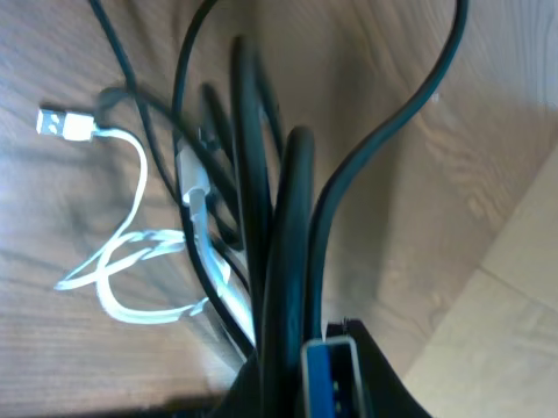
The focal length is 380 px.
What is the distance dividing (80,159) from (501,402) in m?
0.836

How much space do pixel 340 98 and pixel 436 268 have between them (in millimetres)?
451

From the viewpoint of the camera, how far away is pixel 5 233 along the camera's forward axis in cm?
22.9

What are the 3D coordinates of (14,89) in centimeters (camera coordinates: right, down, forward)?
(-13.2, -6.0, 20.2)

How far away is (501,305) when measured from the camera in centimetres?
75.3

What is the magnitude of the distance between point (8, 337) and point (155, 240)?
10.5cm

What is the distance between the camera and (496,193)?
683mm

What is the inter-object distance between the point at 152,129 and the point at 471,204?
0.564 metres

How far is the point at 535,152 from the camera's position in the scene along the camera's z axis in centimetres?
72.2

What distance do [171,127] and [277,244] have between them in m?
0.206

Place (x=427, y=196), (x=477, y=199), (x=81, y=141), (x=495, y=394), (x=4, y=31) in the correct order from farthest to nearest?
(x=495, y=394) > (x=477, y=199) > (x=427, y=196) > (x=81, y=141) > (x=4, y=31)

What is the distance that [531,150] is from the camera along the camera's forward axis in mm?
700

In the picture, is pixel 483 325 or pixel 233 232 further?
pixel 483 325

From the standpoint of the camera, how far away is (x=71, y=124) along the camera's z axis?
0.731 ft

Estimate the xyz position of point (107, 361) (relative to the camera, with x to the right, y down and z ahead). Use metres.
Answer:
(-0.135, 0.122, 0.313)

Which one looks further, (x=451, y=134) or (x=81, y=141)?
(x=451, y=134)

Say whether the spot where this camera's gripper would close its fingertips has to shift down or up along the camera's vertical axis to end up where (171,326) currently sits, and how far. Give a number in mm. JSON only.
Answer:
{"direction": "down", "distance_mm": 69}

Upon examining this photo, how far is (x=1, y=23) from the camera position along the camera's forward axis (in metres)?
0.188

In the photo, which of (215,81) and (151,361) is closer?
(215,81)

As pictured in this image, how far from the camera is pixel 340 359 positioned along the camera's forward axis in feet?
0.222

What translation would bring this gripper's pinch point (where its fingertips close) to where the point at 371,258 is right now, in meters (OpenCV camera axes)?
(0.116, 0.033, 0.404)

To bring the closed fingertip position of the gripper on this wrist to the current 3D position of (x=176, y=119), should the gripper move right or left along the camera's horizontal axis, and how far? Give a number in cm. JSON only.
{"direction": "left", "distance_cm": 7.6}

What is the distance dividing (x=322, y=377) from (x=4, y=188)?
0.224 metres

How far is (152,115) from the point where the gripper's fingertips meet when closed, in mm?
198

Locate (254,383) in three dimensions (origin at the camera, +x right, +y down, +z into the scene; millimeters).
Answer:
(-4, 29, 64)

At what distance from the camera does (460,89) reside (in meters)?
0.447

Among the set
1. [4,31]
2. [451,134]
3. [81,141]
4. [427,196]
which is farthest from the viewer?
[427,196]
